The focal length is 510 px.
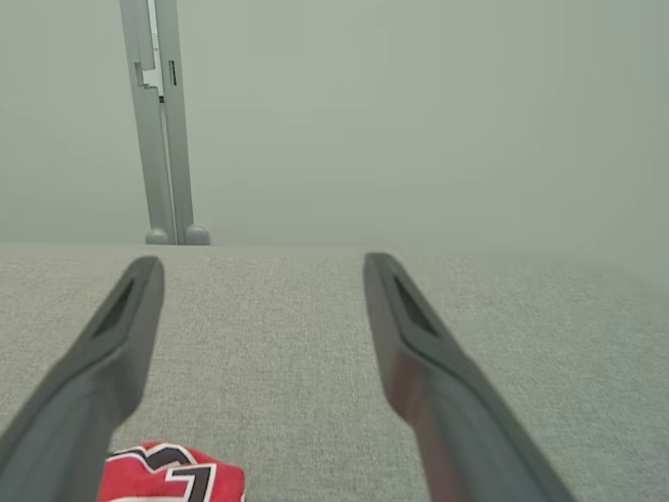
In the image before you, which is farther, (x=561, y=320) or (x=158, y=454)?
(x=561, y=320)

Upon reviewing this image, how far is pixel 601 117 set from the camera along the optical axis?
0.769m

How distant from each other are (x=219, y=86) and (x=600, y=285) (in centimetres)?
53.0

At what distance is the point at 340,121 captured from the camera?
2.450 ft

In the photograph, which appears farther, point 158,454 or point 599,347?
point 599,347

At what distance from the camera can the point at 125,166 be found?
0.741 m

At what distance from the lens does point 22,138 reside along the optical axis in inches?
27.56

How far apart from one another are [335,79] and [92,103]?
0.356 metres

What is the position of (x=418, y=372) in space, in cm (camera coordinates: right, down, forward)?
(1.3, 1.9, 8.4)

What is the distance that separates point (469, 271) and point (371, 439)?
0.727 feet

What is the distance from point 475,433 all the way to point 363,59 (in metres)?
0.697

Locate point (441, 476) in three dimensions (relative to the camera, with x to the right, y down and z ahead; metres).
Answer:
(0.014, 0.031, 0.074)

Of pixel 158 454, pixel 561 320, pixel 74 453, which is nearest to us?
pixel 74 453

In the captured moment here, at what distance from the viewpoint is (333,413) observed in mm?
294

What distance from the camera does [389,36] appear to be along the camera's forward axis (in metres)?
0.697

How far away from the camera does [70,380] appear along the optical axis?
0.070m

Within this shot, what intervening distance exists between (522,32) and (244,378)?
621 millimetres

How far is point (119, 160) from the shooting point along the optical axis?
28.93 inches

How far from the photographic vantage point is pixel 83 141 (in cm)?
71.4

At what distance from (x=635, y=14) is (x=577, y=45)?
7.7cm

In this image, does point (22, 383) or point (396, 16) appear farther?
point (396, 16)

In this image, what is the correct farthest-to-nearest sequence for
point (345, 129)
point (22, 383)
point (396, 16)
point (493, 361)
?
point (345, 129)
point (396, 16)
point (493, 361)
point (22, 383)

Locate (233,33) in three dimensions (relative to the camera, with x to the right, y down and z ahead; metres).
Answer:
(-0.139, -0.303, 0.677)
